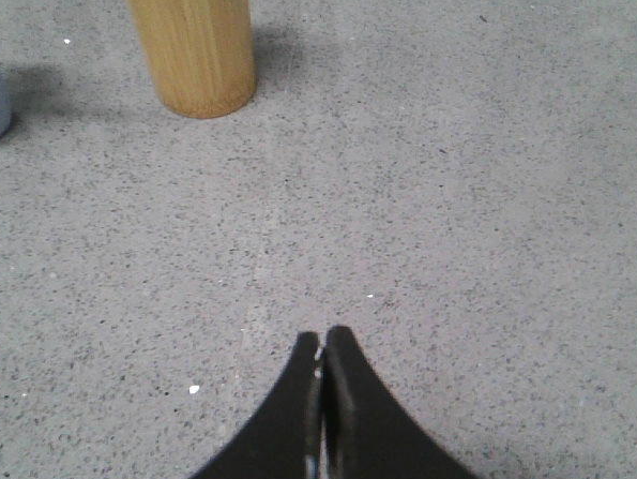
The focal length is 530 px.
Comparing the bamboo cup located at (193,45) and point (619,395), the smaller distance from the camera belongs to point (619,395).
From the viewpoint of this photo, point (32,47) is 44.3 cm away.
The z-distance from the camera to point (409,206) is 35.6 cm.
